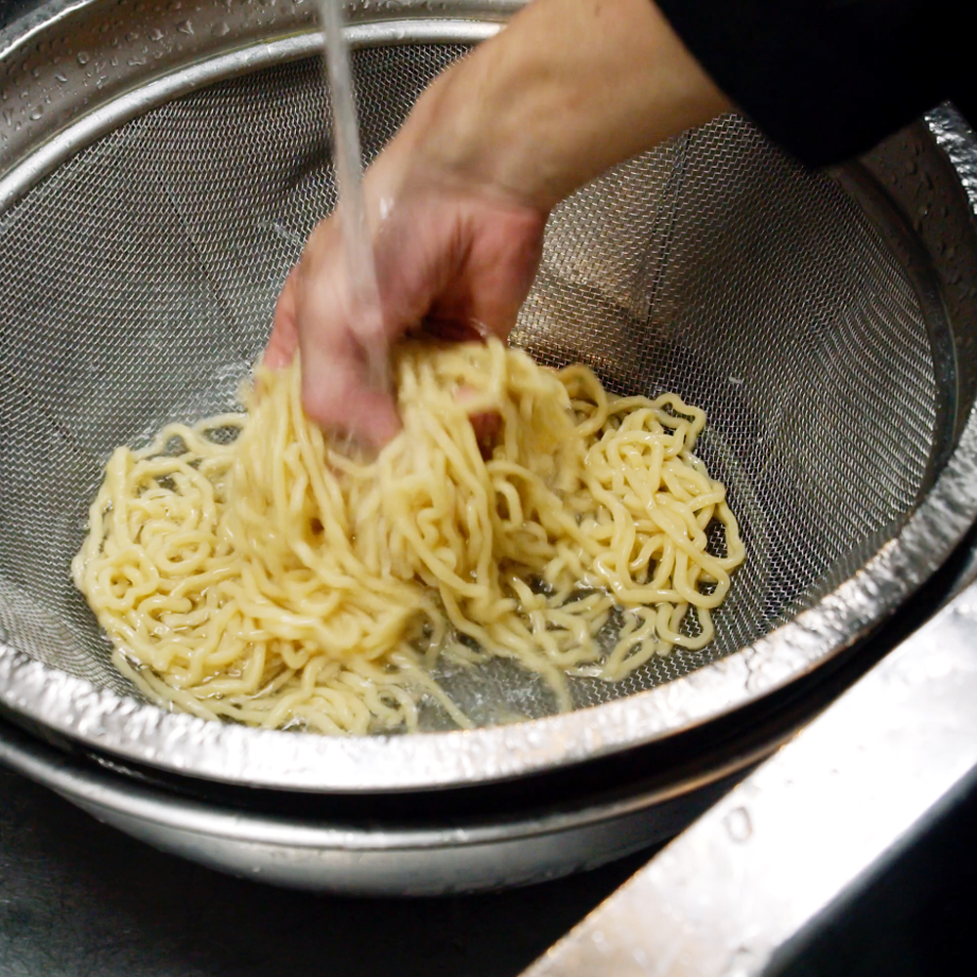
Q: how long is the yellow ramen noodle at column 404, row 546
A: 25.0 cm, roughly.
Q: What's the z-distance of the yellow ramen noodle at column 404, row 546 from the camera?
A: 55.1 cm.
